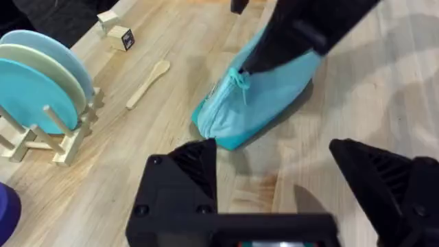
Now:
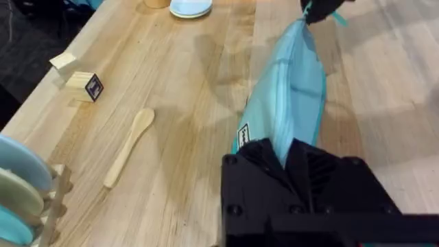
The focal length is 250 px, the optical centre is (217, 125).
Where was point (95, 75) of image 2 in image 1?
[129, 30]
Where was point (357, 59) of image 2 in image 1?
[341, 47]
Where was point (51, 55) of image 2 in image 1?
[88, 24]
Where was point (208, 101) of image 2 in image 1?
[212, 62]
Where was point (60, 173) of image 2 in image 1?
[96, 93]
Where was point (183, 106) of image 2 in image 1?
[193, 63]
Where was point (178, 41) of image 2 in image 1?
[199, 15]
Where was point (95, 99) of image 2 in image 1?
[127, 49]
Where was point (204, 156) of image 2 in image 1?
[201, 99]
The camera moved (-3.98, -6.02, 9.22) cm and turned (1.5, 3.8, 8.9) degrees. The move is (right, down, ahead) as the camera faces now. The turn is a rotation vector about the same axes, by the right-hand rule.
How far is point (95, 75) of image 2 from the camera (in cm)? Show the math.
In image 1: (129, 30)
Lens distortion: small
Without the rotation = (129, 30) rotated by (-1.5, -3.8, -8.9) degrees = (97, 51)
Disparity in y = 51 - 75 = -24 px
Pixels from centre = 51 - 125 = -74 px
Depth = (focal length × move down - pixels from centre × move ahead) / disparity = (250 × (-6.02) - (-74) × 9.22) / (-24) = (-1505 - (-682.28)) / (-24) = -822.72 / (-24) = 34.3 cm
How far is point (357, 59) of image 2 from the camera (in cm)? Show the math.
In image 1: (341, 47)
Lens distortion: small
Without the rotation = (341, 47) rotated by (-1.5, -3.8, -8.9) degrees = (308, 40)
Disparity in x = 308 - 357 = -49 px
Pixels from centre = 308 - 217 = 91 px
Depth = (focal length × move right - pixels from centre × move ahead) / disparity = (250 × (-3.98) - 91 × 9.22) / (-49) = (-995 - 839.02) / (-49) = -1834.02 / (-49) = 37.4 cm
